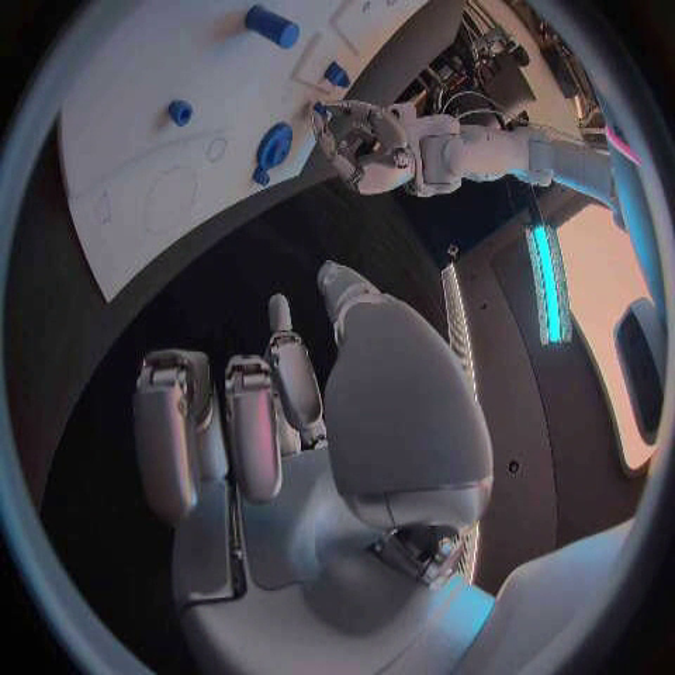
What's the camera's distance to point (483, 281)? Point (483, 281) sits 2058 mm from the camera.
Length of the straight line joining point (483, 281) and point (177, 269)? Going straight from point (483, 281) to point (177, 269) covers 2971 mm.
Point (177, 269) vs point (204, 176), which is nearer the lens? Comparing how far point (177, 269) and point (204, 176) are from the camera, the nearer is point (204, 176).
How far away does point (198, 242) sit from the point where this was shot? Point (198, 242) is at a depth of 238 mm.
depth from camera for point (490, 300) The image puts point (490, 300) at a depth of 1852 mm.
Need depth of point (485, 308) from the camera. The z-distance from the camera to point (485, 308) is 1876 mm.
Find the depth of point (189, 208). As far as I can tell, point (189, 208) is 159 mm from the camera.
